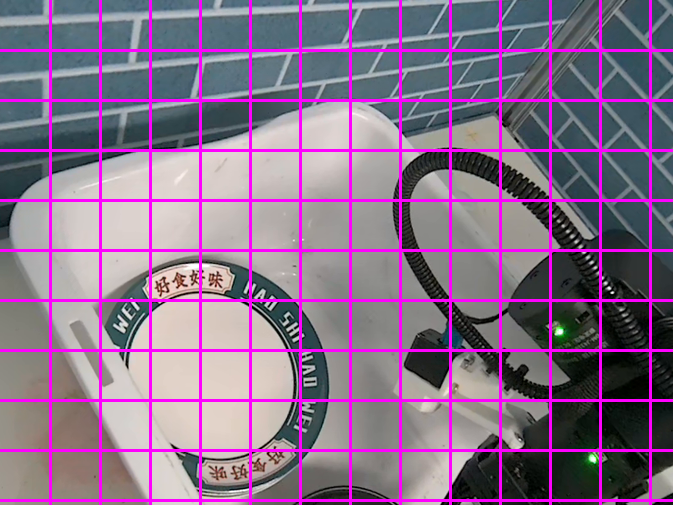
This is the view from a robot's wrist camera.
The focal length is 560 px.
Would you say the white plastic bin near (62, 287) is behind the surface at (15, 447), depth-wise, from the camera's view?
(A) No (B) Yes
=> A
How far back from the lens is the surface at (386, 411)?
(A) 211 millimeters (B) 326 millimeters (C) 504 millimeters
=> C
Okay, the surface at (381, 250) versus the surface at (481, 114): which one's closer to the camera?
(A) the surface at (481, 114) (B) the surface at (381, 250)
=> B
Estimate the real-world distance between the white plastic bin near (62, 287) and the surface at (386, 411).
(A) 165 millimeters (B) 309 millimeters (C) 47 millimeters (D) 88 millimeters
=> B
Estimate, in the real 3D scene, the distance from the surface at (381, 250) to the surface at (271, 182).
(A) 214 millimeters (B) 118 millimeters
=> B
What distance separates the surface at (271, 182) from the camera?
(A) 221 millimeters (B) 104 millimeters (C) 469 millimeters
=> C
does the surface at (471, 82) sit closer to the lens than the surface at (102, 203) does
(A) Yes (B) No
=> B
